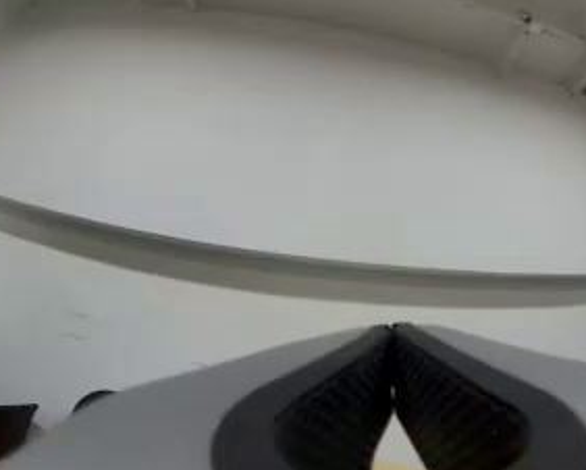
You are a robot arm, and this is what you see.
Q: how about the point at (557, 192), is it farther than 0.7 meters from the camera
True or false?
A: true
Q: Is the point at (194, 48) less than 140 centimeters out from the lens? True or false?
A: false
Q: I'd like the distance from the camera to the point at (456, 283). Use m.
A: Close to 1.416 meters.
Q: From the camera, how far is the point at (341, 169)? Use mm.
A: I'd estimate 1452 millimeters.
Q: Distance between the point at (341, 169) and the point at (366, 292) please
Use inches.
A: About 23.2 inches.
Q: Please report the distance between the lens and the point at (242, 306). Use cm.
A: About 142.0 centimeters.
